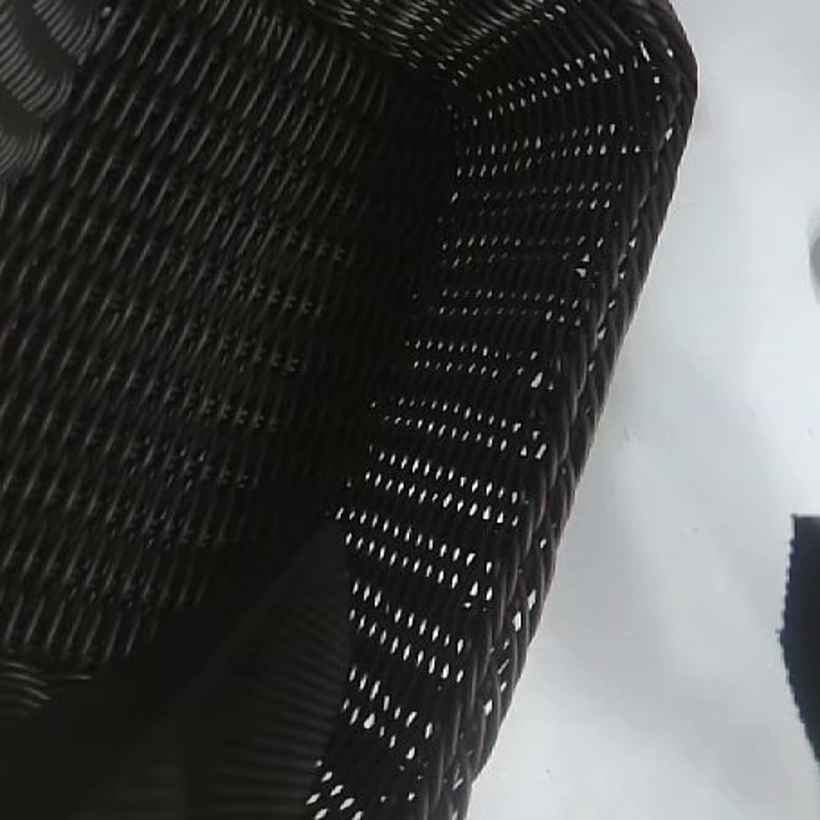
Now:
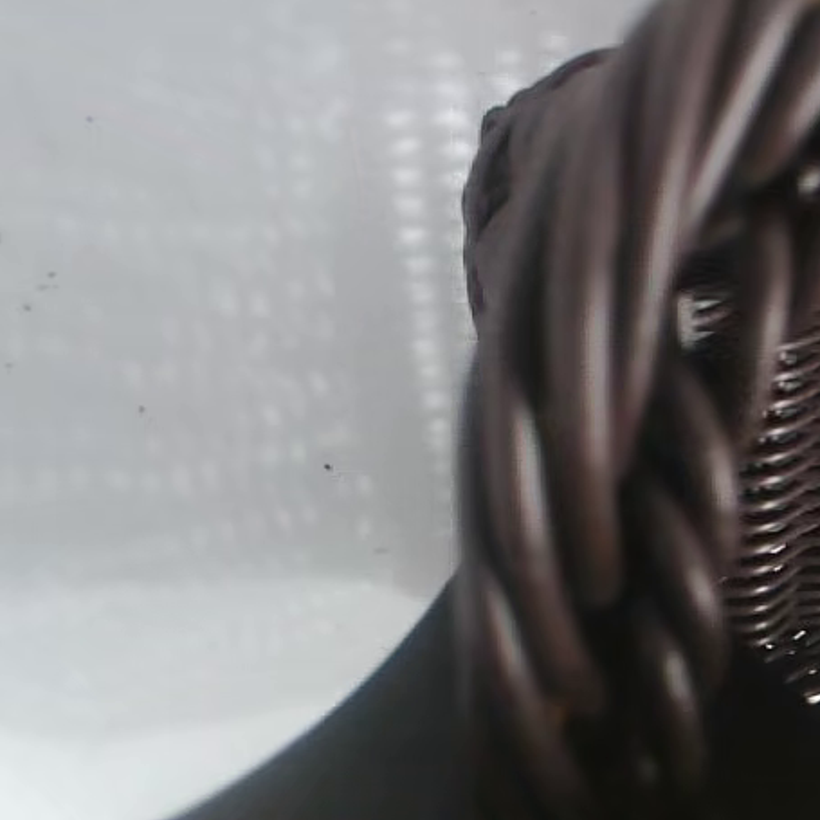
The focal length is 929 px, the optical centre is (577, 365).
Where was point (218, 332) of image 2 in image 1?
out of view
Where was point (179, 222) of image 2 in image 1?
out of view
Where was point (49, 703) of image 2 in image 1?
out of view
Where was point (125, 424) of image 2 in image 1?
out of view
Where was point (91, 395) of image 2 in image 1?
out of view
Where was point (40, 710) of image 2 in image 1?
out of view
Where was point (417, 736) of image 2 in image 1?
on the gripper
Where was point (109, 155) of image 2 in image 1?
out of view
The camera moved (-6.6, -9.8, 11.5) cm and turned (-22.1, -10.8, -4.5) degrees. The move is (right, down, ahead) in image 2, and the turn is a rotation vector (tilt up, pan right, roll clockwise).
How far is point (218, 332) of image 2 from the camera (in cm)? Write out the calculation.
Match in image 1: out of view, so can't triangulate
Estimated depth: about 15.3 cm
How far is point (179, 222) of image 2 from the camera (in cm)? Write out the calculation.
Match in image 1: out of view, so can't triangulate
Estimated depth: about 14.5 cm
